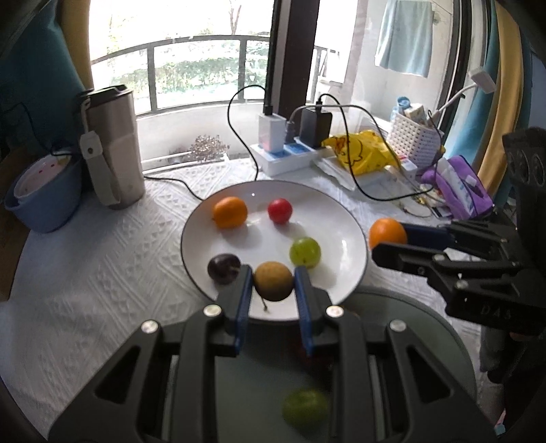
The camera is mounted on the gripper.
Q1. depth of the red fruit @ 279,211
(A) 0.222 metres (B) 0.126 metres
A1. A

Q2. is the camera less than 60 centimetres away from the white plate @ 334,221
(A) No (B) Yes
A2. B

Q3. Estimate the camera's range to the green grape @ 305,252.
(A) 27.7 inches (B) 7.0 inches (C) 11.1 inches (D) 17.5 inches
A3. B

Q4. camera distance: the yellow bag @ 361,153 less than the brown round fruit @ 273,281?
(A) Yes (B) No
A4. B

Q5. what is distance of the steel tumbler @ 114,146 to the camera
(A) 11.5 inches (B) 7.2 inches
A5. B

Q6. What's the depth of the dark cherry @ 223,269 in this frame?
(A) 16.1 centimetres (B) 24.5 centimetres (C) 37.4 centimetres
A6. A

